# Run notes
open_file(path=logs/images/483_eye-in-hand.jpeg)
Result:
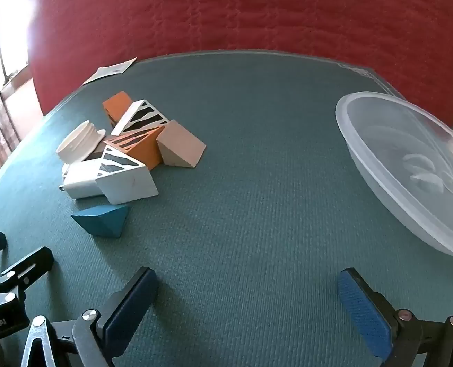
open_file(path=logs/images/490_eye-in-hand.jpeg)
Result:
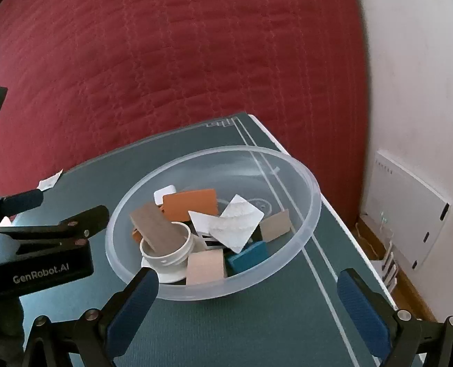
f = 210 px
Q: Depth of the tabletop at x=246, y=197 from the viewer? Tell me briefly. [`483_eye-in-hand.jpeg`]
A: 143 mm from the camera.
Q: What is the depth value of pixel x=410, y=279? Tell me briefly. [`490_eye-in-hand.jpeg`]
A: I'd estimate 547 mm.
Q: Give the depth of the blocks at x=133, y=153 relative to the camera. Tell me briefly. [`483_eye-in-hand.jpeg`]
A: About 145 mm from the camera.
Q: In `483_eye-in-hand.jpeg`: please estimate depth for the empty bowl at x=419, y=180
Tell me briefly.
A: Estimated at 142 mm.
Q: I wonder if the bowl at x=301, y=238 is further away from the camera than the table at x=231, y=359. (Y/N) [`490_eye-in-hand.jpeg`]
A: Y.
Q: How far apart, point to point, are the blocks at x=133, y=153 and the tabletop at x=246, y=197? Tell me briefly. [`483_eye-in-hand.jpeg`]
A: I get 88 mm.
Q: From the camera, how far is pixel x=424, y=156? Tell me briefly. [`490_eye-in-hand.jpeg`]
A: Depth: 459 mm.
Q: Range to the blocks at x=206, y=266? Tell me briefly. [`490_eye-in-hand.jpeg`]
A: It's 157 mm away.
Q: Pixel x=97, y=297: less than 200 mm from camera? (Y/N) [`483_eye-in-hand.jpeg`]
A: Y.
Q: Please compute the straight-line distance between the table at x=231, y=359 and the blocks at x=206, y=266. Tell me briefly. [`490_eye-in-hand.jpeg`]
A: About 74 mm apart.
